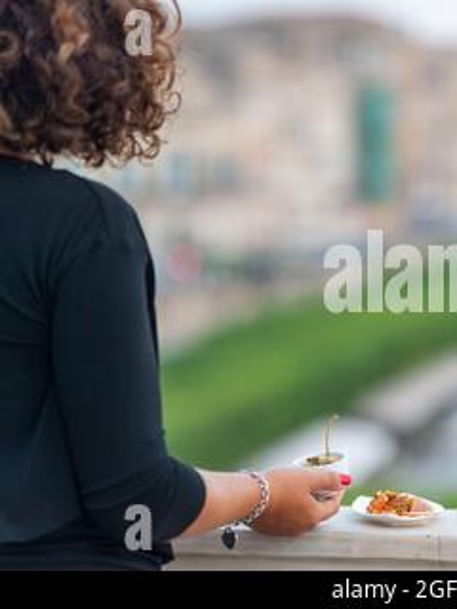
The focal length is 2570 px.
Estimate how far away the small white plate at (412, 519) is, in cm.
297.0
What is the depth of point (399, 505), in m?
2.994
